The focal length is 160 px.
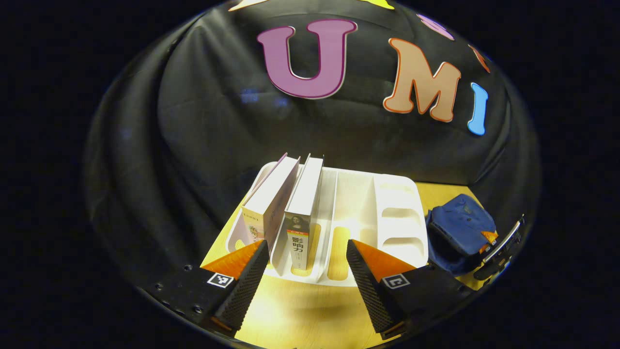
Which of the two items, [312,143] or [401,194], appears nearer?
[401,194]

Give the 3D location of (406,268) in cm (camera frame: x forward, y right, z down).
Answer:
(7.4, 6.5, 6.9)

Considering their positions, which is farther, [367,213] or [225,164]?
[225,164]

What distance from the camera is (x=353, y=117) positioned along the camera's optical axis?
41.7cm

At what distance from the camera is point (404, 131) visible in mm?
428

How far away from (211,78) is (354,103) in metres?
0.444

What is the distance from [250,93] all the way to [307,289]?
0.583m

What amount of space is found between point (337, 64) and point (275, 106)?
0.743ft

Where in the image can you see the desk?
[300, 314]

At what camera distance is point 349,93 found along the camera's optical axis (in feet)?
1.169

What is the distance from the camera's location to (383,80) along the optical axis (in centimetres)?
30.6

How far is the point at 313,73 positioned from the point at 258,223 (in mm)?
405

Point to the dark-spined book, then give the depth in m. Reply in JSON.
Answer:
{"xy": [302, 218], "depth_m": 0.151}

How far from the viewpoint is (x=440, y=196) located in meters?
0.499

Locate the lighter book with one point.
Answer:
[269,206]

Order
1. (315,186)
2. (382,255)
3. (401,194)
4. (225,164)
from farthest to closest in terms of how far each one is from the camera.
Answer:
(225,164) > (401,194) > (315,186) > (382,255)

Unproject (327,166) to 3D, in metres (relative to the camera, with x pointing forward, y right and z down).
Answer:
(0.588, 0.064, -0.053)

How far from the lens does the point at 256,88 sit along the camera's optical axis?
0.365 meters

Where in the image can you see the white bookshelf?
(401, 227)

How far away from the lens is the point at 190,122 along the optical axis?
351 mm

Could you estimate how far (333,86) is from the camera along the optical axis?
1.117 feet
